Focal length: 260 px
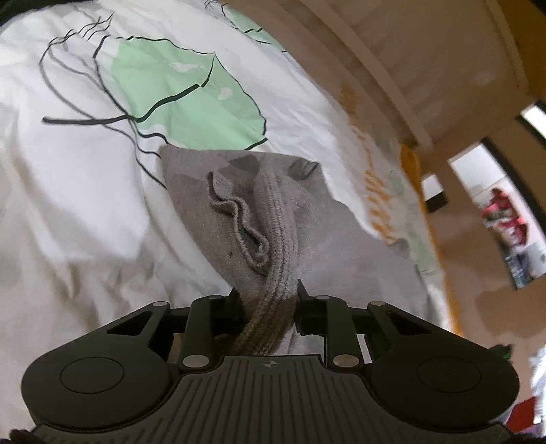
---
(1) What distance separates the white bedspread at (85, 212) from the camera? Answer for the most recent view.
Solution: 12 cm
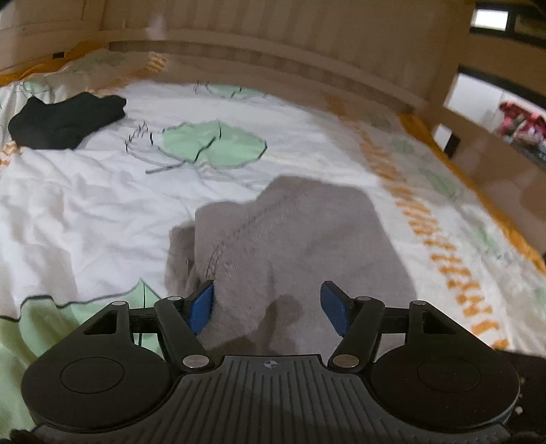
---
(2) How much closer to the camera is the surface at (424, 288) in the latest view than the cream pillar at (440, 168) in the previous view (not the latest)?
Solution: 73 cm
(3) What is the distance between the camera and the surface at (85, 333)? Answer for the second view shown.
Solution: 6 cm
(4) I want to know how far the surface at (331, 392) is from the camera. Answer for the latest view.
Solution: 5 cm
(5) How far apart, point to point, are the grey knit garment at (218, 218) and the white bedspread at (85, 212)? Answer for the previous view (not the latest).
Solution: 8 cm
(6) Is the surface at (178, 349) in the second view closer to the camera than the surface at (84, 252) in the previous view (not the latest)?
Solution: yes
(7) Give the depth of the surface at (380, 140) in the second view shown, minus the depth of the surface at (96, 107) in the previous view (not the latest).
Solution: 65 cm
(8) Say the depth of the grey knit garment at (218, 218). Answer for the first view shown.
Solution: 15 cm
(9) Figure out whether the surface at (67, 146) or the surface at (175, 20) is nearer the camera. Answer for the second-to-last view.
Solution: the surface at (67, 146)
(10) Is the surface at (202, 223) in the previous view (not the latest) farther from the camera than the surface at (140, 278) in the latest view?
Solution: no
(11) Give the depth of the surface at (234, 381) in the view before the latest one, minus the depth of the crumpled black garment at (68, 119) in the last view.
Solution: -28 cm
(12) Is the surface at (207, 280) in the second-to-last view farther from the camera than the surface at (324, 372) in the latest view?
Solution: yes
